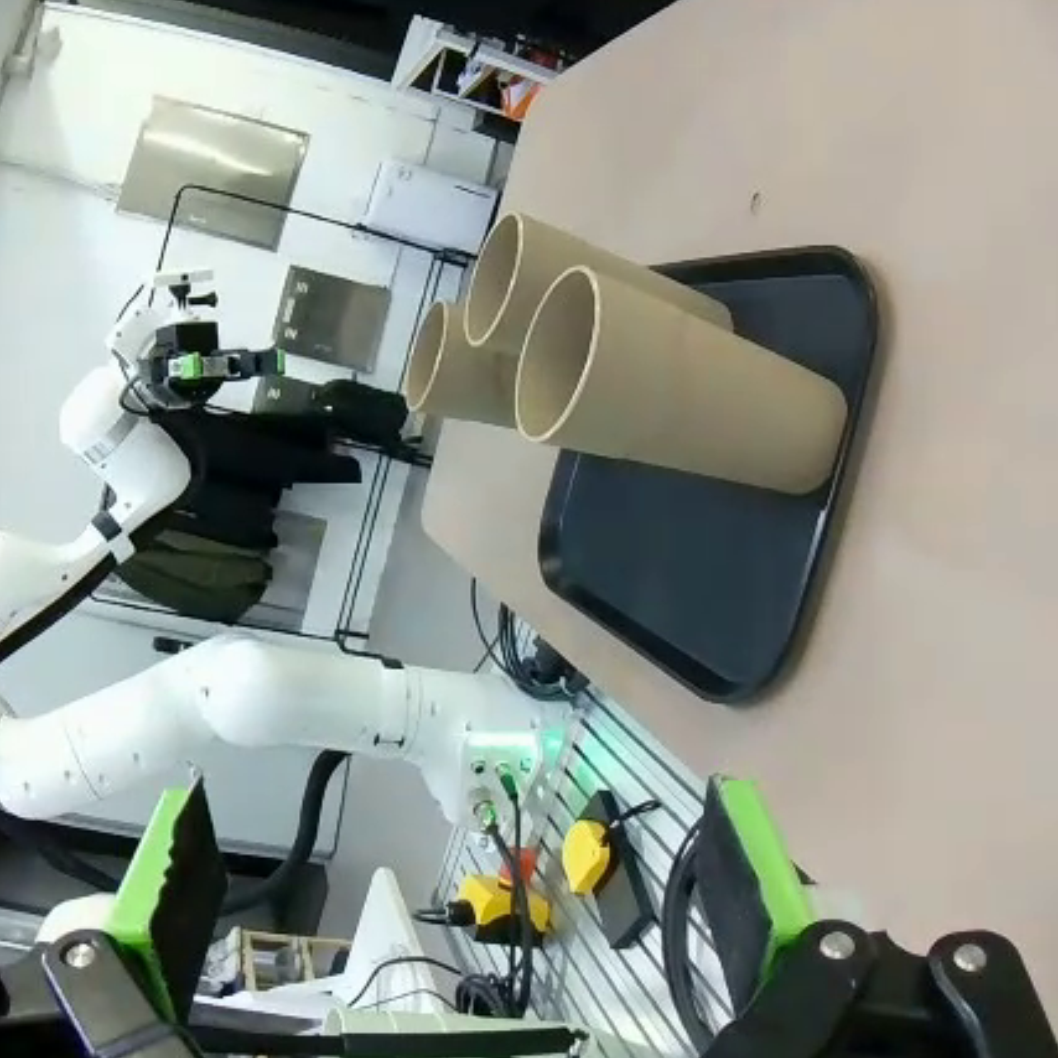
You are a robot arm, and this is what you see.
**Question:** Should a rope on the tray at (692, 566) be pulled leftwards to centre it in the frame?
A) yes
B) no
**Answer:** A) yes

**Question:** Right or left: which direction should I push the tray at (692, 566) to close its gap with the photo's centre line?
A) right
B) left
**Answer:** B) left

